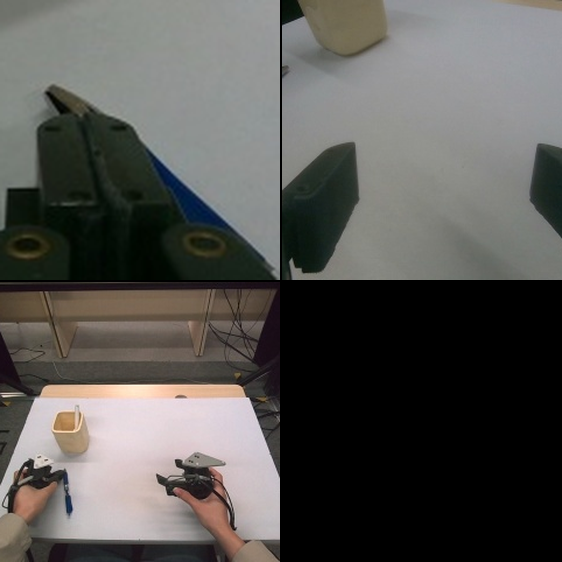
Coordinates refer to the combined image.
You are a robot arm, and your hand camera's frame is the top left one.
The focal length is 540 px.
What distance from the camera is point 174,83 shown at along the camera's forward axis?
0.128m

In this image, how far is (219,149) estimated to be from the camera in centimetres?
12.2

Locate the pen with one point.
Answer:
(187, 196)

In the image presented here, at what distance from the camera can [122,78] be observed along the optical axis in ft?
0.415

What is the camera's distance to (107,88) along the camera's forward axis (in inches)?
4.91

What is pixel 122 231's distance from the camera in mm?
68

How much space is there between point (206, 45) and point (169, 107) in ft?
0.065

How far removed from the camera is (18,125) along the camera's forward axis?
0.385 feet

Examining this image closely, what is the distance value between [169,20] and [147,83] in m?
0.019

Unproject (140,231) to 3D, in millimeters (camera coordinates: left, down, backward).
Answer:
(0, 11, -69)

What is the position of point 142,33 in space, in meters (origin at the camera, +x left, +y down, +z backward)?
(0.000, -0.026, -0.132)

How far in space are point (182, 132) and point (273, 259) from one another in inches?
1.24

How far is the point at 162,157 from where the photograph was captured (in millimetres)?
120

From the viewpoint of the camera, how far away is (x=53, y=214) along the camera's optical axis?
0.067 meters
